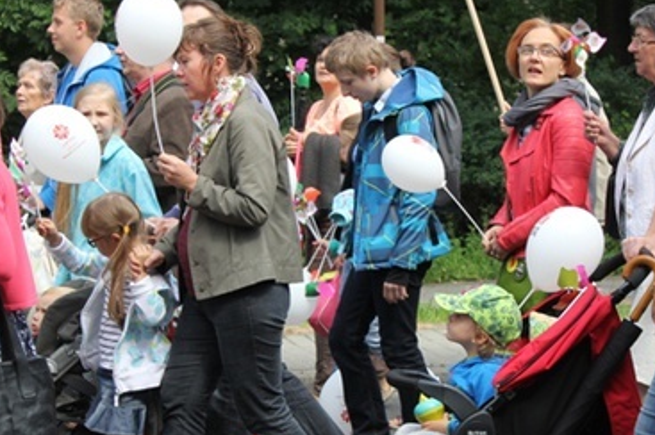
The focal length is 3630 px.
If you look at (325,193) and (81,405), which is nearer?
(81,405)

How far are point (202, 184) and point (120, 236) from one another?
104cm

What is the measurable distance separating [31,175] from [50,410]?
502 centimetres

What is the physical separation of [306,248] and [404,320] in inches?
506

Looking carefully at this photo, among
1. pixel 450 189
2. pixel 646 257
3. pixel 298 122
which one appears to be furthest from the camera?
pixel 298 122

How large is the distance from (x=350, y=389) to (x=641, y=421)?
5605mm

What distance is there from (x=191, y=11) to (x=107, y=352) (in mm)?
2331

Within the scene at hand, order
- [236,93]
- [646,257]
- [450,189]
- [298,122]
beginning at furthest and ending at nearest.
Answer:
1. [298,122]
2. [450,189]
3. [236,93]
4. [646,257]

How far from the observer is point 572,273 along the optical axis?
13.9 m

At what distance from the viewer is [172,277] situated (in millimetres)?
14282

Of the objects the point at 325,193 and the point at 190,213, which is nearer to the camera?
the point at 190,213

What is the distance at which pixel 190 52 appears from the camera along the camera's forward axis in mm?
13195

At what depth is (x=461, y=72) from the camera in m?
41.6

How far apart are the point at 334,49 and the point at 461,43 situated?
26.1 meters

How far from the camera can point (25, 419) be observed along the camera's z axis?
1044 cm

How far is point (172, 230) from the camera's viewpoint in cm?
1375

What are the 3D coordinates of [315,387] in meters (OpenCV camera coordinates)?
(-0.07, 1.02, 21.76)

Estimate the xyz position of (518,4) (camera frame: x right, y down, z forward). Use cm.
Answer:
(233, -260, 4437)

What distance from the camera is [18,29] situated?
3494cm

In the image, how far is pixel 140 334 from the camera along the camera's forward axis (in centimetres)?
1386

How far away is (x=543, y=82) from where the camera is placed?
15153 millimetres

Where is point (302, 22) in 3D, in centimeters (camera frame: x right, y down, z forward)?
(-28, -217, 4050)

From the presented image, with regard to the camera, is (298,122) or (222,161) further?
(298,122)
